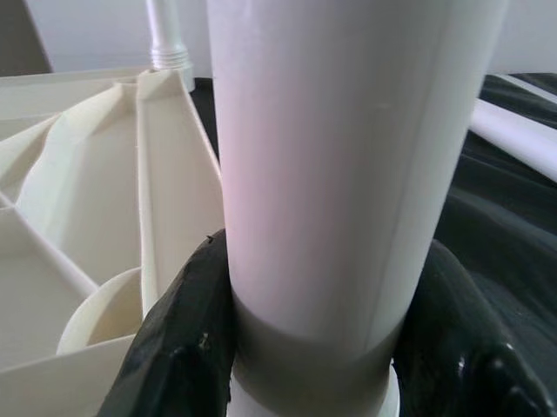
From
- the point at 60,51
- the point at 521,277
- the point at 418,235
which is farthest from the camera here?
the point at 60,51

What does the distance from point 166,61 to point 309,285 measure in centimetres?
47.1

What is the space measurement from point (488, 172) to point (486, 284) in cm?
13.5

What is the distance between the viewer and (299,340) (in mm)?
62

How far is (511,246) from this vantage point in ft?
0.757

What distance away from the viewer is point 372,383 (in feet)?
0.227

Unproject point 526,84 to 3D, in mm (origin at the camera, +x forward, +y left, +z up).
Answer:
(489, -348, 165)

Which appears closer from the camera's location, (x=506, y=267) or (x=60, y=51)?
(x=506, y=267)

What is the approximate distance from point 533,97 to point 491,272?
1.188 ft

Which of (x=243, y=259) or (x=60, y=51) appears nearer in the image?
(x=243, y=259)

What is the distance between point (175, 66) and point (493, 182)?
1.294ft

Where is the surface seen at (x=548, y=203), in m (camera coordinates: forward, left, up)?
(0.261, -0.202, 0.000)

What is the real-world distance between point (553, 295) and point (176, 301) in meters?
0.226

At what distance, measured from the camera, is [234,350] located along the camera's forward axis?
0.070m

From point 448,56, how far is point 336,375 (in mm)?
57

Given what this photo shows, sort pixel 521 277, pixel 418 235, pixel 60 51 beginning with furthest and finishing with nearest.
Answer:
1. pixel 60 51
2. pixel 521 277
3. pixel 418 235

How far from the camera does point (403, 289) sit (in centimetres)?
6.0

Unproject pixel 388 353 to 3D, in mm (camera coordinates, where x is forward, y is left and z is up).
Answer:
(68, -22, -29)

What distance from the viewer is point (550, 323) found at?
0.184 meters

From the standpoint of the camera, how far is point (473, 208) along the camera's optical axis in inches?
10.32

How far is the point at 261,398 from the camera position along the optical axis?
7.3 centimetres

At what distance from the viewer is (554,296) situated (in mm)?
199
